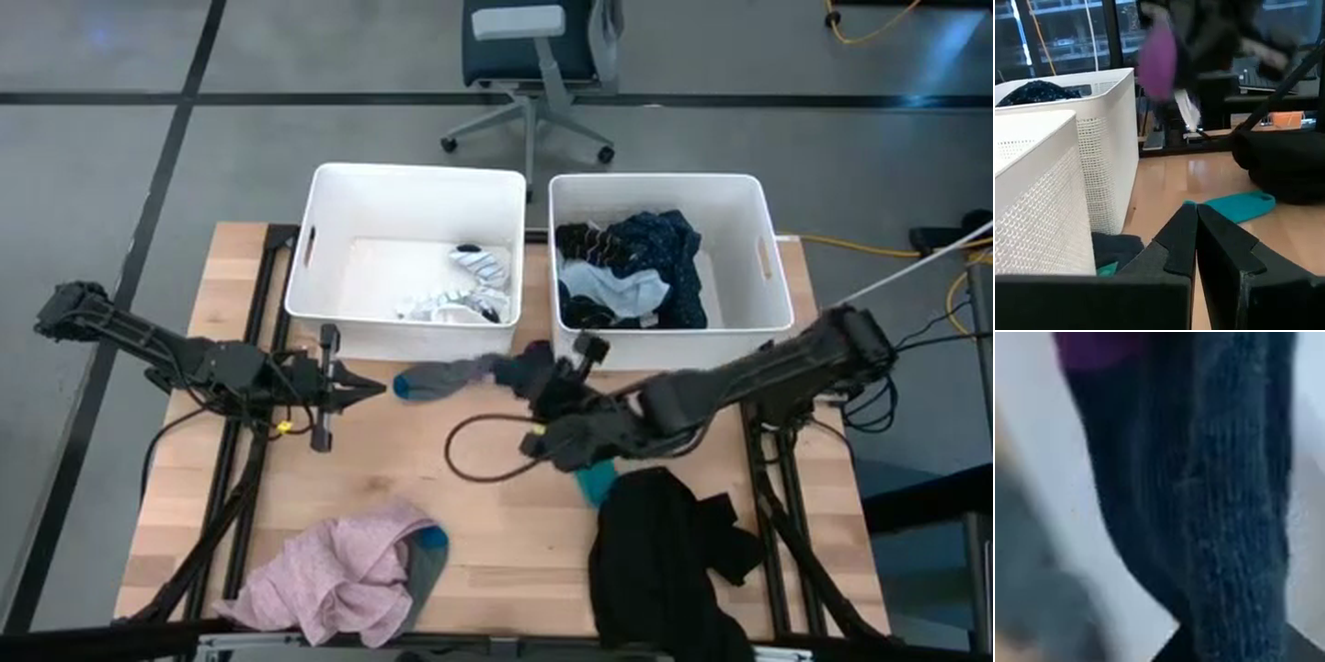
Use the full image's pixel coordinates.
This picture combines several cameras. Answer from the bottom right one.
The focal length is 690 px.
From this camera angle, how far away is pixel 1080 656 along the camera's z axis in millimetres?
326

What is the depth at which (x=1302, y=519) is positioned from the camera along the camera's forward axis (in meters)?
0.211

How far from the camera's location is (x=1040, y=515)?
38.1cm

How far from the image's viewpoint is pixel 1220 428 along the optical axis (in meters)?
0.081

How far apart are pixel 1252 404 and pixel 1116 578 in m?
0.261

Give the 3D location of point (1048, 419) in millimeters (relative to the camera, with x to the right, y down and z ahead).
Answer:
(-59, -41, 371)

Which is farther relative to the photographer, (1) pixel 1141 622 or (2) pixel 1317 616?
(1) pixel 1141 622

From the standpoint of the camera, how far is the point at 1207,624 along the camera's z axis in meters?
0.080

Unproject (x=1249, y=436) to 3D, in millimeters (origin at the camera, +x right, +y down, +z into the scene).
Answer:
(11, -7, 81)

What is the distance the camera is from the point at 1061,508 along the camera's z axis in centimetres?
37.0

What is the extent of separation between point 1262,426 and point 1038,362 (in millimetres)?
312

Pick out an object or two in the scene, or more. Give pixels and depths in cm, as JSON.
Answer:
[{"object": "dark sock", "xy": [1205, 466], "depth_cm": 8.1}]

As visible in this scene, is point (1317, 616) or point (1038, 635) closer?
point (1317, 616)

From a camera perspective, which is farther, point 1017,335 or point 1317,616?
point 1017,335

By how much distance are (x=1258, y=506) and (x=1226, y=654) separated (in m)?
0.018

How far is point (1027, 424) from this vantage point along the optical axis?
0.396m

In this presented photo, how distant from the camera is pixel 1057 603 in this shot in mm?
340
